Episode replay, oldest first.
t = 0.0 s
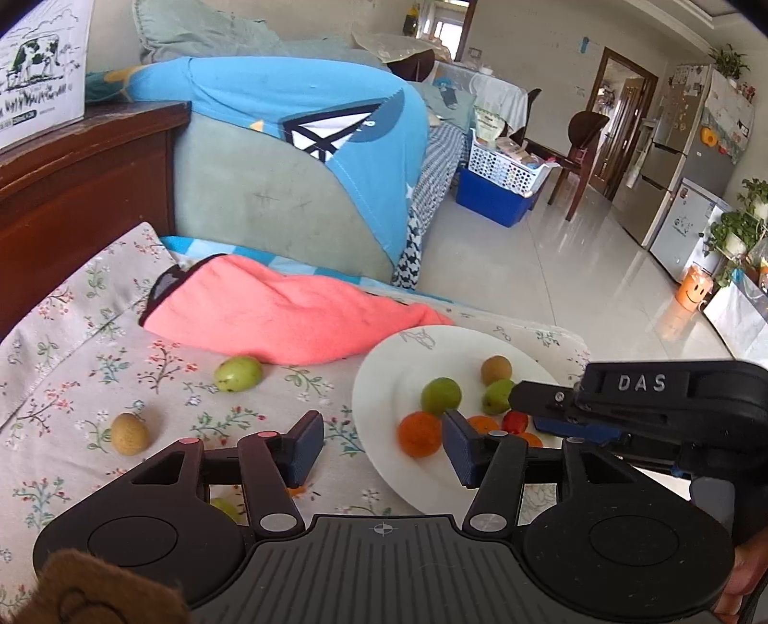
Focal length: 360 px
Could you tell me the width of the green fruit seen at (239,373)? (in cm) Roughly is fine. Roughly 3 cm
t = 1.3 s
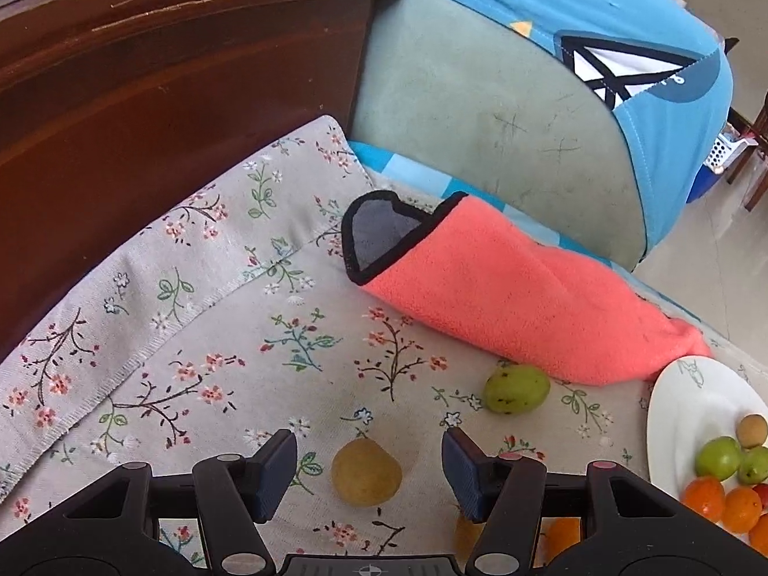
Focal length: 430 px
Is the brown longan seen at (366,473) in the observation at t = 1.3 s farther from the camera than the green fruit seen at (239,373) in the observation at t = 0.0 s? Nope
